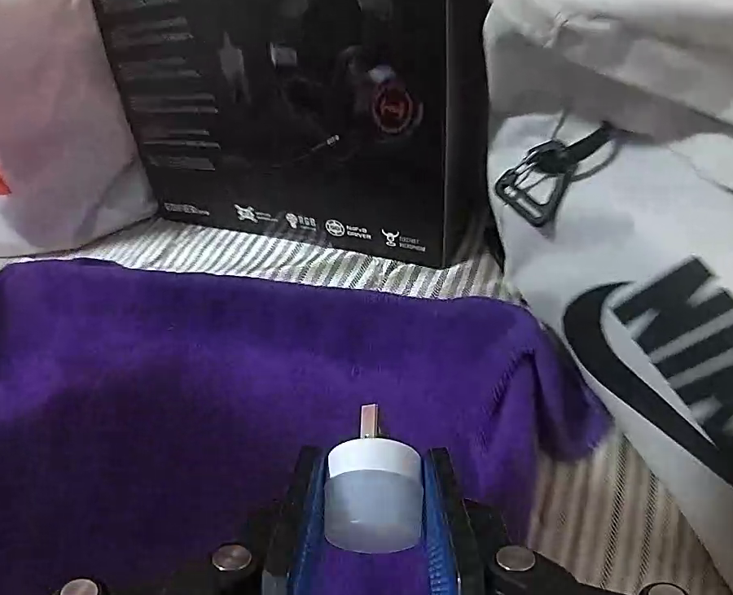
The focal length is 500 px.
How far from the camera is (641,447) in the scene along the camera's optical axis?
0.574 ft

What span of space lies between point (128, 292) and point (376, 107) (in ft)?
0.538

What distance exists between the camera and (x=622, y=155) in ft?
0.585

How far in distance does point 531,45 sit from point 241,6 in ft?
0.460

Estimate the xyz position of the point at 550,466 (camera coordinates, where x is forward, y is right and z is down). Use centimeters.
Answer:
(19.7, 8.0, 7.2)

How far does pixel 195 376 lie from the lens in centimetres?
24.1

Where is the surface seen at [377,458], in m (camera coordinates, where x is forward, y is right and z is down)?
(0.107, 0.002, 0.036)

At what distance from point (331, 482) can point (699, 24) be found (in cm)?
16.9

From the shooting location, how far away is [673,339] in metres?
0.148

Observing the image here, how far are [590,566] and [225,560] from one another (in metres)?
0.158

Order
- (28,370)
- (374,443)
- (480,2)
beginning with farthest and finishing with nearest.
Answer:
(28,370)
(480,2)
(374,443)

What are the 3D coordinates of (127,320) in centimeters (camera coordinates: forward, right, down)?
(26.0, -13.5, 1.1)

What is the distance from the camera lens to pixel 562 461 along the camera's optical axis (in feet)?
0.650

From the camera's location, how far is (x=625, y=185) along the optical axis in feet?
0.570

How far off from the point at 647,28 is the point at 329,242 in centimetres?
22.1

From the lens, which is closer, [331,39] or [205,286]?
[331,39]

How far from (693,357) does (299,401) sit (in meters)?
0.166

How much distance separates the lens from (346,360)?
0.761 ft

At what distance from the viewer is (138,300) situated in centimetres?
25.5

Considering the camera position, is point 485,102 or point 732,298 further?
point 485,102

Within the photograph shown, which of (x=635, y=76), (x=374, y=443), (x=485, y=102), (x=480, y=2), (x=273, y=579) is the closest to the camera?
(x=273, y=579)

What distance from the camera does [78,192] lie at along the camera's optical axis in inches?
12.15
